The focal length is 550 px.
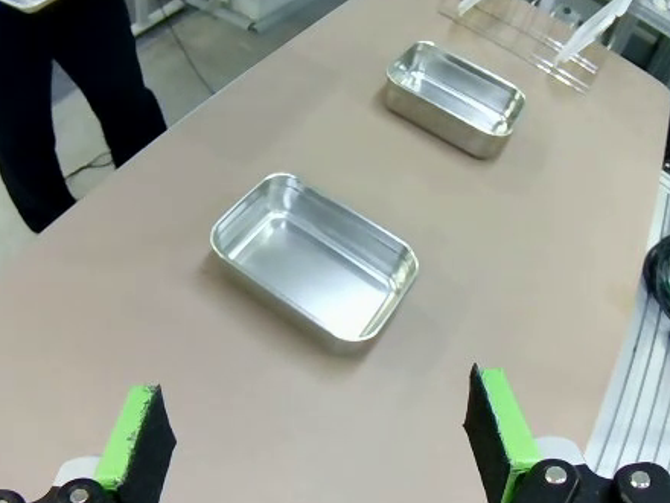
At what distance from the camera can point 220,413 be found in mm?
473

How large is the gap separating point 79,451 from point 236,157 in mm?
375

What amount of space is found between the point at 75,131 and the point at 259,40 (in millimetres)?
896

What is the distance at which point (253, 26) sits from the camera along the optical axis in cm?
229.9

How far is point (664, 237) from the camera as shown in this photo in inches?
34.78

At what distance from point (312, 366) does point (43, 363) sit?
25.7cm

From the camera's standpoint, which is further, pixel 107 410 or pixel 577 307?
pixel 577 307

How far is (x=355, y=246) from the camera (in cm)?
58.2

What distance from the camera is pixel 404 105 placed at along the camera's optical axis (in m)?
0.729

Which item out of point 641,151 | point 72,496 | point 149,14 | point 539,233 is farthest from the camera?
point 149,14

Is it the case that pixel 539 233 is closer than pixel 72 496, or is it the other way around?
pixel 72 496

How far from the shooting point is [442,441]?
0.493m

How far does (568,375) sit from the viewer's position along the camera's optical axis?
55.6 cm

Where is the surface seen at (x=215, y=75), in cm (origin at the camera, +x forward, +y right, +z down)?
(206.7, -46.8, -69.2)

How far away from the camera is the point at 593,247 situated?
0.666 meters

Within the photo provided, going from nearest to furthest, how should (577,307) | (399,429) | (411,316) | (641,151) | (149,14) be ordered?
(399,429), (411,316), (577,307), (641,151), (149,14)

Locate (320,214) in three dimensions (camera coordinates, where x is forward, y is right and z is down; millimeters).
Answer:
(579, -15, -39)

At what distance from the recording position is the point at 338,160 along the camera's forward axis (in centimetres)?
66.9

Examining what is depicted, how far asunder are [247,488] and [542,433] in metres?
0.293

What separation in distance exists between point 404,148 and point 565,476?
2.070 ft

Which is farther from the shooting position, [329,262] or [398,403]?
[329,262]

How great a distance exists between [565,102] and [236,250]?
0.605m

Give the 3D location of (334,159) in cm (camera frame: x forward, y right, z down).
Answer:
(66.7, -0.1, -11.2)
